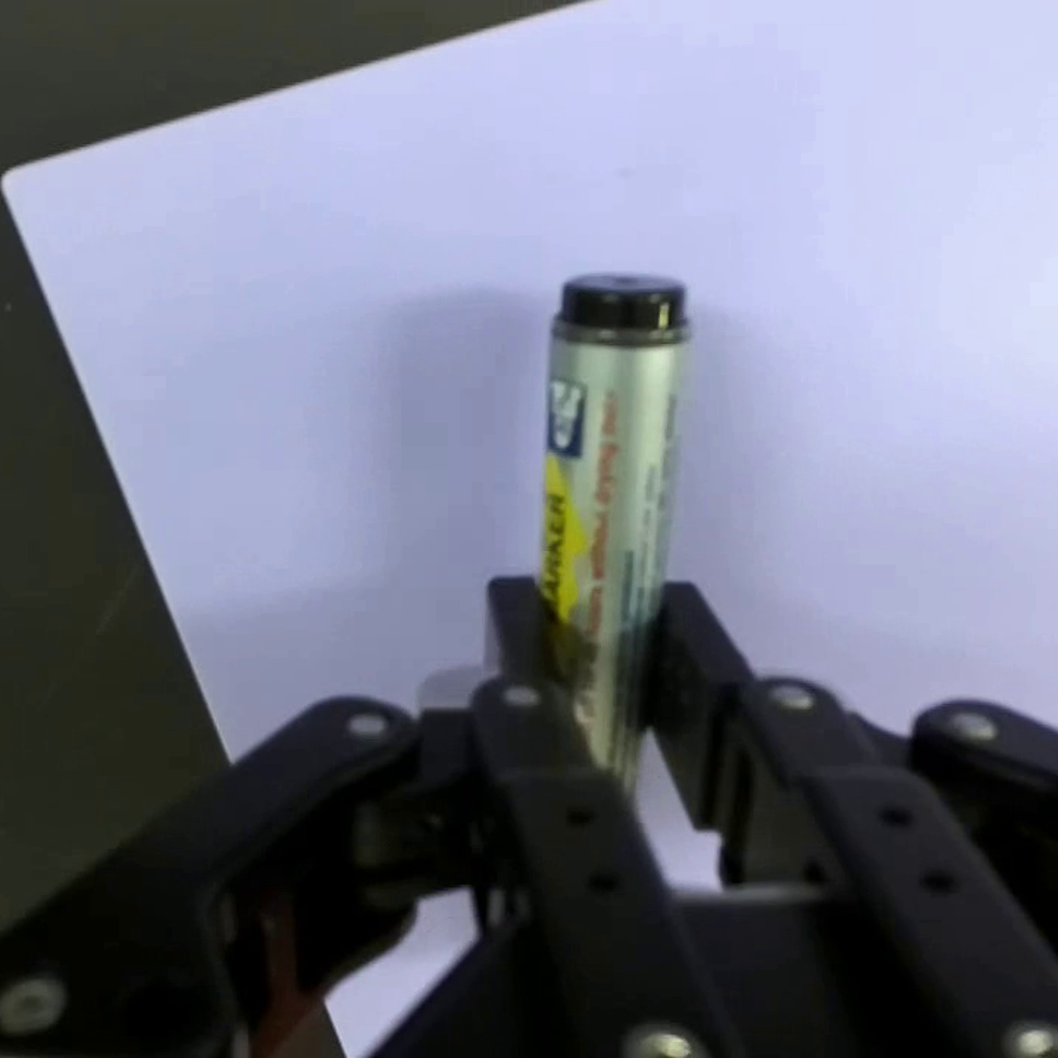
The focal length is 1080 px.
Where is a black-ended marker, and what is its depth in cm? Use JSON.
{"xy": [614, 470], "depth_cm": 14.6}
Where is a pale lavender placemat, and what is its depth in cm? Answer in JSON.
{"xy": [947, 441], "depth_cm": 18.7}
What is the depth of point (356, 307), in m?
0.168
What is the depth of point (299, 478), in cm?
17.9
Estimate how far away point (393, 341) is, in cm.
17.1
